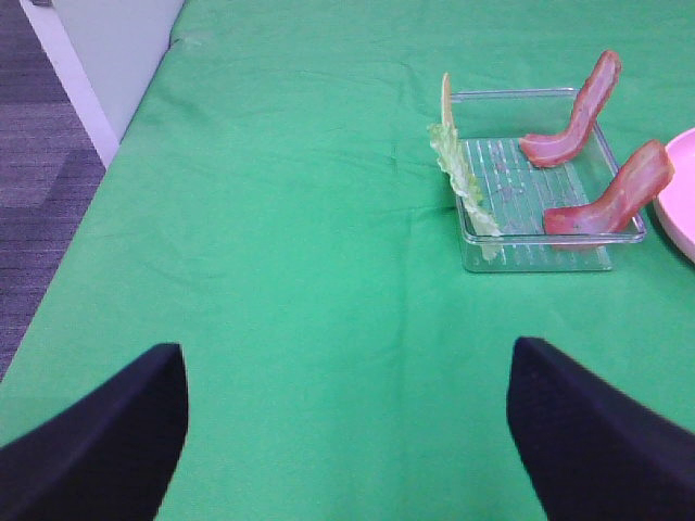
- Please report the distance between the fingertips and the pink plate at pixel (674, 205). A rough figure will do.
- 44 cm.
